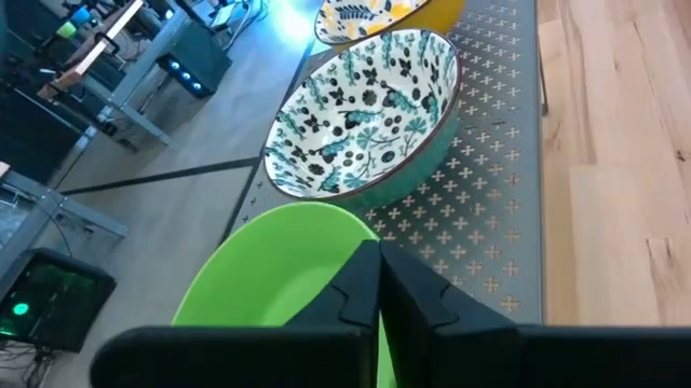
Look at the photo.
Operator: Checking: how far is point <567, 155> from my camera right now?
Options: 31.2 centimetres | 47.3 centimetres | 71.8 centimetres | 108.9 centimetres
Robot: 31.2 centimetres
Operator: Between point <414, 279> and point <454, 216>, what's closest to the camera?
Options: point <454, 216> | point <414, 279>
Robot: point <414, 279>
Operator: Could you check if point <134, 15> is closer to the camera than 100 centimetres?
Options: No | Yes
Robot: No
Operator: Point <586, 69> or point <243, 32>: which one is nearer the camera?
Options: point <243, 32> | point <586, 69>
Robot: point <586, 69>
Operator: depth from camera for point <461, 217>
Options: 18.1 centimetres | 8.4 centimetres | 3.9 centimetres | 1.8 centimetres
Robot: 18.1 centimetres
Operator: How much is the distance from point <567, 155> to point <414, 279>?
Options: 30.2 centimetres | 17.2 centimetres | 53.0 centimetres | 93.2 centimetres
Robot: 30.2 centimetres
